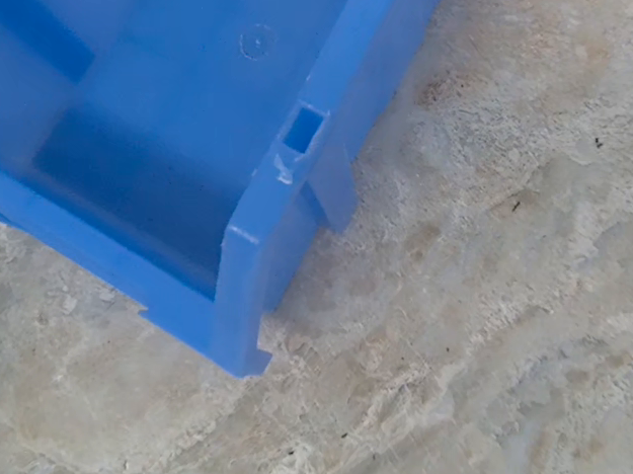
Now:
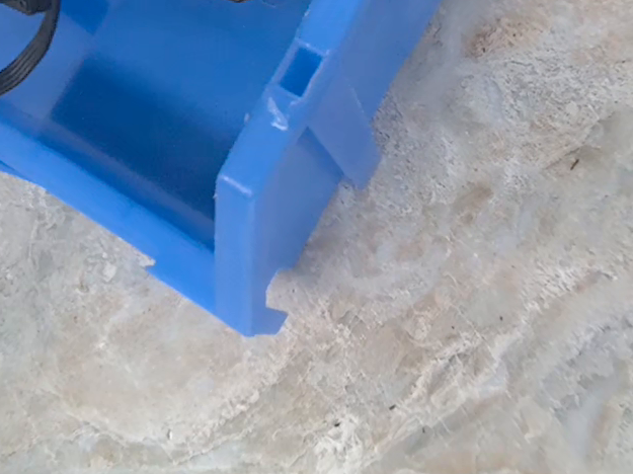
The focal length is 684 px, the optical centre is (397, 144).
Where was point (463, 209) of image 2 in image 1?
[413, 246]
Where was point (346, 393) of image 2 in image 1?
[301, 422]
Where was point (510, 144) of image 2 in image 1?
[458, 186]
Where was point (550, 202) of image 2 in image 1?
[493, 241]
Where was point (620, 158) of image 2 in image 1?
[557, 201]
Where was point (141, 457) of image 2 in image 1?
out of view
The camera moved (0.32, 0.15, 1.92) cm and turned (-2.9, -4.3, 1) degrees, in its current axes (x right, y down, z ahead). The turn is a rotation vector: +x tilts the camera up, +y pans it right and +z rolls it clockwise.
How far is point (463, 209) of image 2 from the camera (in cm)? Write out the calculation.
Same point in image 1: (413, 246)
Lens distortion: small, but non-square pixels can throw off triangulation
Depth ~ 26.6 cm
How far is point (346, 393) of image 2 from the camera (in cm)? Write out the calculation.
Same point in image 1: (301, 422)
Lens distortion: small, but non-square pixels can throw off triangulation
Depth ~ 25.6 cm
